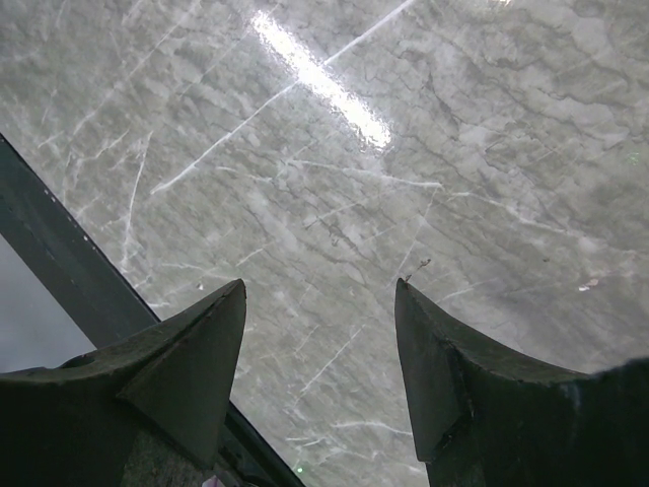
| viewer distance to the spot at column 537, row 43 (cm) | 16.5 |
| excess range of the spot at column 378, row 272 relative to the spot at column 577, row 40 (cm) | 7.8 |
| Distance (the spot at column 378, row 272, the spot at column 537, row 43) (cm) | 13.7 |
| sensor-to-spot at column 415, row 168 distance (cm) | 20.6 |
